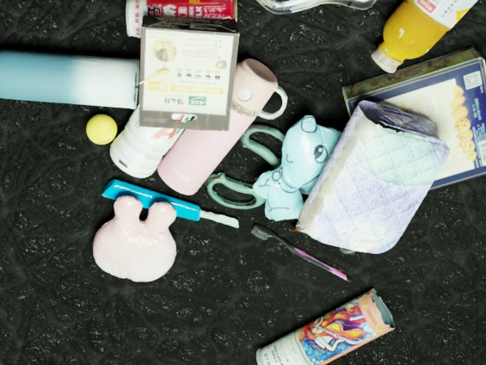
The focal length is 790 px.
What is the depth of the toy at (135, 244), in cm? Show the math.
Edges: (133, 196), (133, 281)
Actual size across the view ≈ 12.2 cm
Apparent size = 281 − 196 = 85 px
Distance = focal length × actual size ÷ apparent size = 790 × 12.2 ÷ 85 = 113.4 cm
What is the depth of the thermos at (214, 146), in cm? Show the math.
Edges: (273, 73), (177, 192)
Actual size across the view ≈ 20.2 cm
Apparent size = √((273 − 177)² + (192 − 73)²) = 153 px
Distance = focal length × actual size ÷ apparent size = 790 × 20.2 ÷ 153 = 104.3 cm
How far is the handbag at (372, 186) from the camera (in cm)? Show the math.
Edges: (415, 113), (341, 250)
Actual size across the view ≈ 20.2 cm
Apparent size = √((415 − 341)² + (250 − 113)²) = 156 px
Distance = focal length × actual size ÷ apparent size = 790 × 20.2 ÷ 156 = 102.3 cm
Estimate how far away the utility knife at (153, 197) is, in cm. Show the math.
Edges: (104, 186), (238, 224)
Actual size across the view ≈ 19.9 cm
Apparent size = √((238 − 104)² + (224 − 186)²) = 139 px
Distance = focal length × actual size ÷ apparent size = 790 × 19.9 ÷ 139 = 113.1 cm
